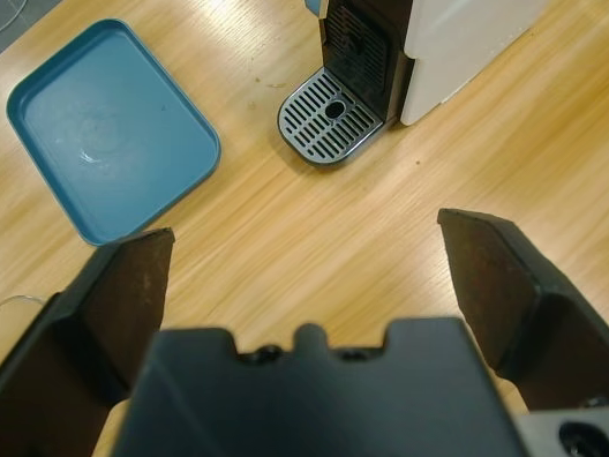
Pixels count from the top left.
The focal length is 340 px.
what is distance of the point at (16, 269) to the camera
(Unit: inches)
Approximately 13.9 inches
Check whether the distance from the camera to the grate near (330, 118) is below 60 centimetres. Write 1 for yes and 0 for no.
1
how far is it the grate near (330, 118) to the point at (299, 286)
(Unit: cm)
Approximately 15.8 centimetres
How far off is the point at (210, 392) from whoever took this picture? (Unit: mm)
Approximately 48 millimetres
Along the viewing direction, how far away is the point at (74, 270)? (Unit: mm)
Approximately 346 millimetres
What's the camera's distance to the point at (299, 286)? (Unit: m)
Approximately 0.316 metres
